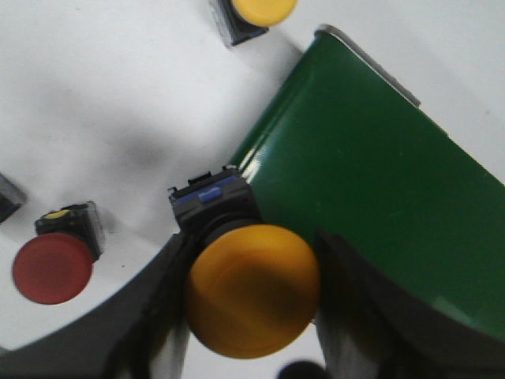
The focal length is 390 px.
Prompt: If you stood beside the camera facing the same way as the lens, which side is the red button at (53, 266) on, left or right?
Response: left

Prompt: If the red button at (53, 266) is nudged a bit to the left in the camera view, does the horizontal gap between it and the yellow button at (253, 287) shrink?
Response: no

